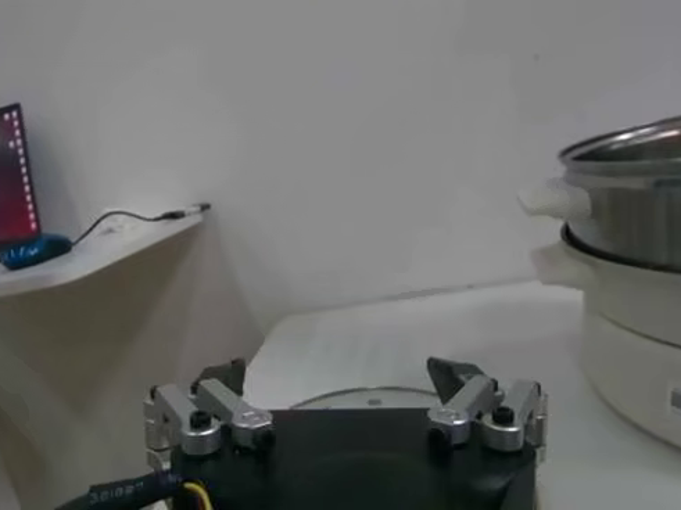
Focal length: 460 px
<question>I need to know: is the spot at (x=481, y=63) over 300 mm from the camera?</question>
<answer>yes</answer>
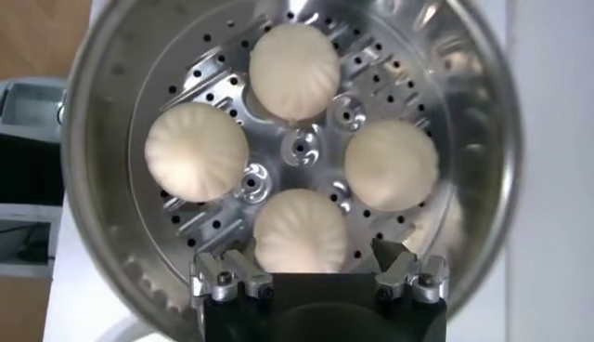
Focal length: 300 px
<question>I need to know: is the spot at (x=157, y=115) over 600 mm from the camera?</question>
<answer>no</answer>
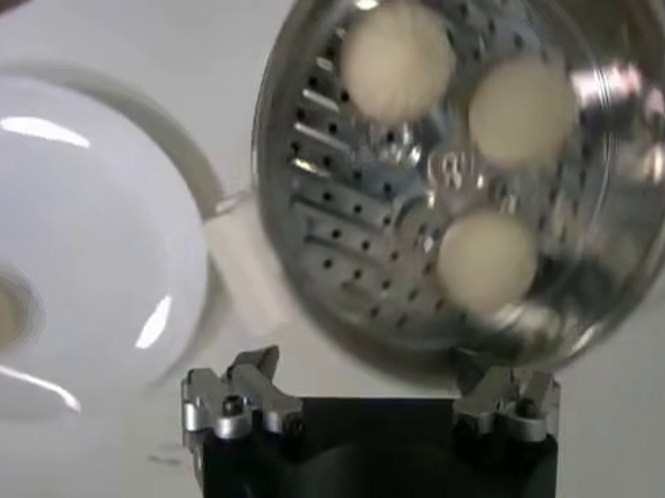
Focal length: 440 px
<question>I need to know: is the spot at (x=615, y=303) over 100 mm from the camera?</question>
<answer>yes</answer>
